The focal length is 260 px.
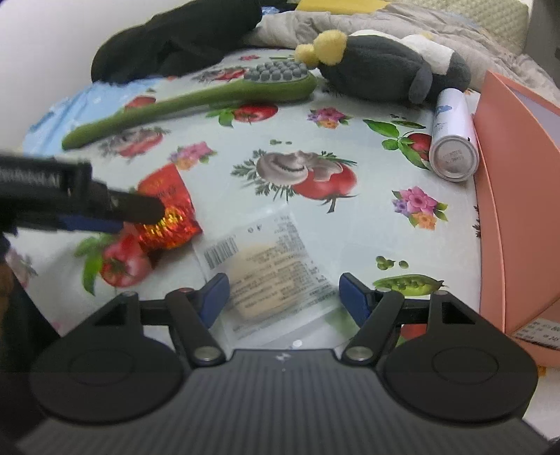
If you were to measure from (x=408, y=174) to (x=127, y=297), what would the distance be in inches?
10.76

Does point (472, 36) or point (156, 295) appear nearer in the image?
point (156, 295)

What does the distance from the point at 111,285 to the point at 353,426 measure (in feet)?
0.680

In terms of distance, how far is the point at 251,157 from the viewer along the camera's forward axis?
0.276m

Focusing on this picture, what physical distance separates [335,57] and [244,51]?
438mm

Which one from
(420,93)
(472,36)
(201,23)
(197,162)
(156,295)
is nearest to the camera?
(156,295)

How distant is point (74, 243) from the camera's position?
199mm

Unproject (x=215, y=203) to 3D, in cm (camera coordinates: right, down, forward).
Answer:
(-6.2, -1.2, 23.1)

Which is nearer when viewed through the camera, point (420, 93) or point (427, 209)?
point (427, 209)

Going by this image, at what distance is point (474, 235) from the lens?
0.649 ft

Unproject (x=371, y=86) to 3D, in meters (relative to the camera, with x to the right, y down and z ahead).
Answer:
(0.121, -0.180, 0.313)

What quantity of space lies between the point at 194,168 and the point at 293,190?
4.42 inches

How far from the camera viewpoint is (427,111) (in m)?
0.365

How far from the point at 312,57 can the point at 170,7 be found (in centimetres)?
158.3

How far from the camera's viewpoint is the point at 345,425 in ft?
0.114

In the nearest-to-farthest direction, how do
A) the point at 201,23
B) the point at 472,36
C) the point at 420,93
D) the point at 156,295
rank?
the point at 156,295
the point at 420,93
the point at 201,23
the point at 472,36

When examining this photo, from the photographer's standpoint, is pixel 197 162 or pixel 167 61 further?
pixel 167 61

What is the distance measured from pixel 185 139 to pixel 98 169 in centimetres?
13.0

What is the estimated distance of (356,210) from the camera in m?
0.220

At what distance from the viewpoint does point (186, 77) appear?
0.490 m

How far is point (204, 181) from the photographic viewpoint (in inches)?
9.93

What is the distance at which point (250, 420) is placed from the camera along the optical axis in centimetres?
3.6

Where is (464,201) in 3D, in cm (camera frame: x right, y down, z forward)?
(19.2, -1.6, 22.9)
